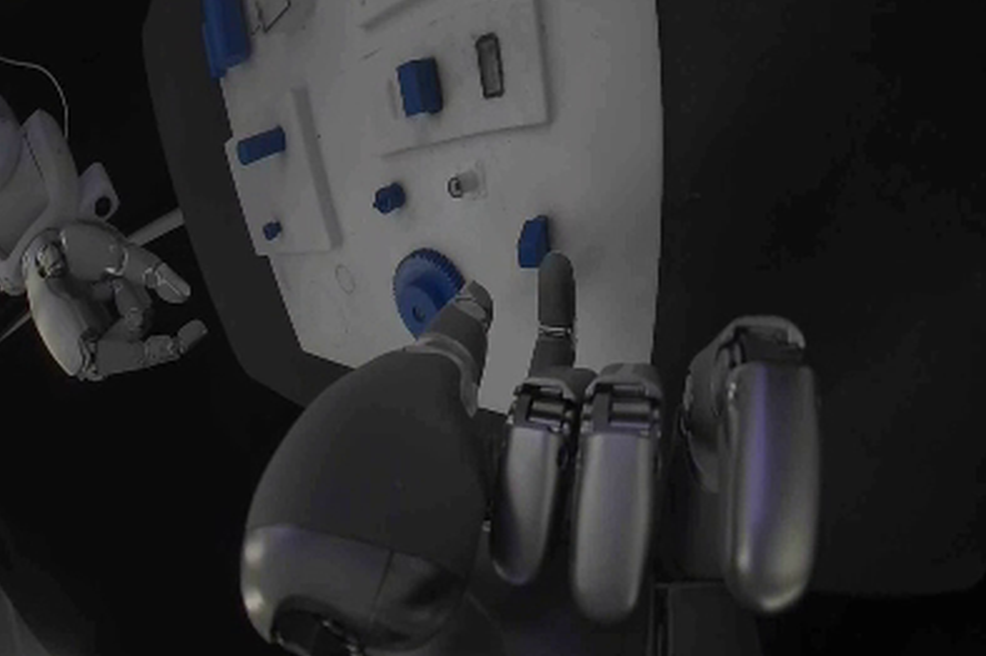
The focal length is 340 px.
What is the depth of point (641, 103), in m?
0.128
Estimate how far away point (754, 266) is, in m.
0.135
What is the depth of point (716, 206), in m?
0.134
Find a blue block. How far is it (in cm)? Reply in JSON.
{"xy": [419, 81], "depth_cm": 15.2}
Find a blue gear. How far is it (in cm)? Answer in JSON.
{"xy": [426, 281], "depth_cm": 22.7}
